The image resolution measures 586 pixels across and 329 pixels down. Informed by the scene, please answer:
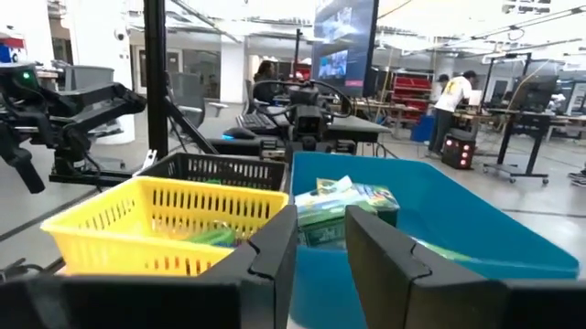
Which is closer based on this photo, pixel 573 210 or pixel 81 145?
pixel 81 145

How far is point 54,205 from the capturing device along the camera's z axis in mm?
2317

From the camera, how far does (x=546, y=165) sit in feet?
16.324

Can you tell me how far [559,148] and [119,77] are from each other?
7381mm

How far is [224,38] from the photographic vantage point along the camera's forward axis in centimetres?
483.0

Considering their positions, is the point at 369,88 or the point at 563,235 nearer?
the point at 369,88

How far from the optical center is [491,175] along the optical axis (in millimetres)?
4385

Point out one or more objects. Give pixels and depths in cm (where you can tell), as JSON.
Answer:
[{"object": "bin", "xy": [439, 228], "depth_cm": 34.8}, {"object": "packets", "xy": [343, 206]}]

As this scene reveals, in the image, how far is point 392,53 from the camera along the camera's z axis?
5.062m

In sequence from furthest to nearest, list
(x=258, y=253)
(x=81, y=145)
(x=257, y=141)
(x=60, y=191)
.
(x=60, y=191) > (x=257, y=141) > (x=81, y=145) > (x=258, y=253)

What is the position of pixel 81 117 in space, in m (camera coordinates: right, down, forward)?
(-0.550, -0.126, 0.766)

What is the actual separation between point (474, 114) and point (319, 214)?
506.3 centimetres

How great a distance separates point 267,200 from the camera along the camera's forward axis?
293 mm

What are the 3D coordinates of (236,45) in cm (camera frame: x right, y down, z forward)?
(-92.4, -198.0, 486.7)

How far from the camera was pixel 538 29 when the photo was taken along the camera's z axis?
4.497m

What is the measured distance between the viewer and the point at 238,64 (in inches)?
194.80

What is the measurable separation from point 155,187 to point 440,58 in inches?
228.09

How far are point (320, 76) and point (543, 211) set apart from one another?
327.8 centimetres
